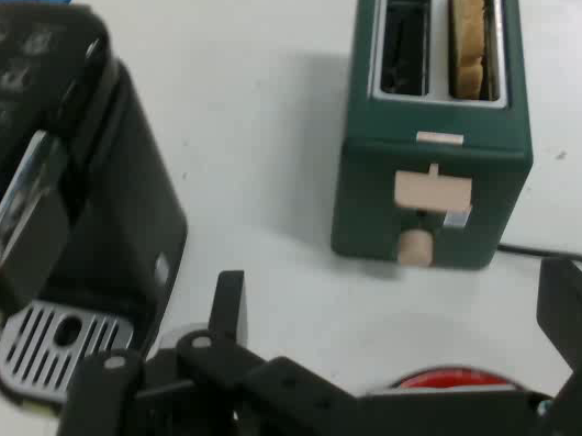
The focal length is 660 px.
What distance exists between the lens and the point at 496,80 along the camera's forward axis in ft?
1.555

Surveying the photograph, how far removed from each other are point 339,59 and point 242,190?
0.196 metres

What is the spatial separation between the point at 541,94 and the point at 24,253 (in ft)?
1.747

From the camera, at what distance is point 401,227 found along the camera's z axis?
0.519 metres

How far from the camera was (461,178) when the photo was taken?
1.492 feet

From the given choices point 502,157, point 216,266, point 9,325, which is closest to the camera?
point 502,157

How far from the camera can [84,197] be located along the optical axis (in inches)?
15.65

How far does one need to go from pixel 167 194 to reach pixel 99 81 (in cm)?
15.6

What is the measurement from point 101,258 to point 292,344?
0.165 m

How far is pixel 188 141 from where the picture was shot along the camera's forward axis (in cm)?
64.9

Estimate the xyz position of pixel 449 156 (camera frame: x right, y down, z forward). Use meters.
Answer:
(0.104, -0.041, 0.439)

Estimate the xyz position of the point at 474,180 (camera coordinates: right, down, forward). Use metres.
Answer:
(0.125, -0.026, 0.456)

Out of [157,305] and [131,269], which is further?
[157,305]

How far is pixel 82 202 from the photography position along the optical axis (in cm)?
39.9

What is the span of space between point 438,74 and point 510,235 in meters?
0.182

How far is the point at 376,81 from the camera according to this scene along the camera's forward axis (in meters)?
0.469

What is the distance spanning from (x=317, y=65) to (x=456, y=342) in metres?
0.328

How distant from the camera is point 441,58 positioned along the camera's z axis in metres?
0.483

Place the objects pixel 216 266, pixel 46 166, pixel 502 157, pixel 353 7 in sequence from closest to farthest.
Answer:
pixel 46 166, pixel 502 157, pixel 216 266, pixel 353 7

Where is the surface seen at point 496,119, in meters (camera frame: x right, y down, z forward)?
(0.138, -0.067, 0.451)

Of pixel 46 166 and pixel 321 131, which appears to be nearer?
pixel 46 166

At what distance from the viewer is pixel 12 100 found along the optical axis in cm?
35.1

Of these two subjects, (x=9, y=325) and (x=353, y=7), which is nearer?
(x=9, y=325)
